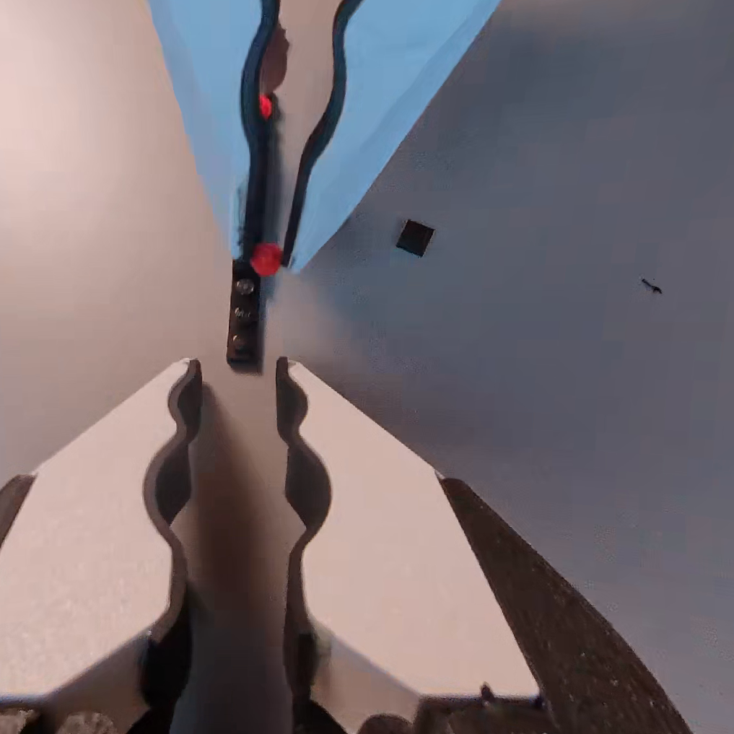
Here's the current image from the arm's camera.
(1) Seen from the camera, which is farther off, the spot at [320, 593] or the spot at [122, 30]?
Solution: The spot at [122, 30].
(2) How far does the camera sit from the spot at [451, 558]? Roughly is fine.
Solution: 8 centimeters.
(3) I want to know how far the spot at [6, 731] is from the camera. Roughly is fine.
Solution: 5 centimeters.
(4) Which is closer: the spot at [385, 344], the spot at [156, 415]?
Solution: The spot at [156, 415].
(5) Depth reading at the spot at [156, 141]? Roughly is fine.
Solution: 17 centimeters.
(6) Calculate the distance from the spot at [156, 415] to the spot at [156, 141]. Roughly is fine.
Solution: 11 centimeters.
